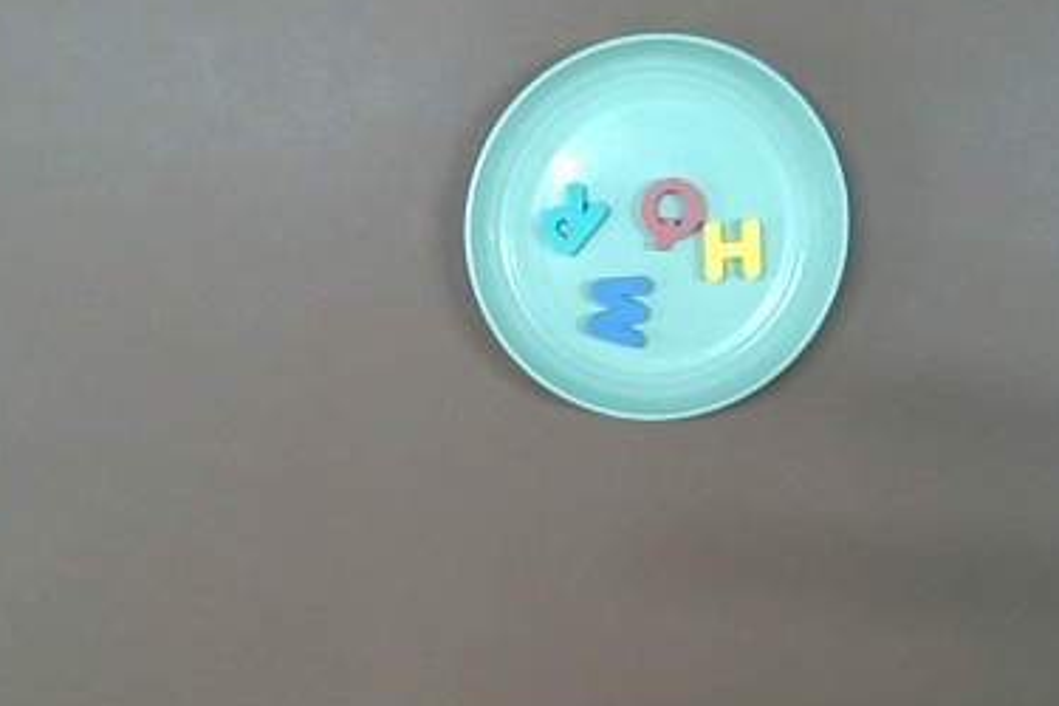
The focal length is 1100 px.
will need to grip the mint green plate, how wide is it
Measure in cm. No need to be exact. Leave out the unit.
20
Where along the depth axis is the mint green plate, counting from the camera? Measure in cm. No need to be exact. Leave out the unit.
58
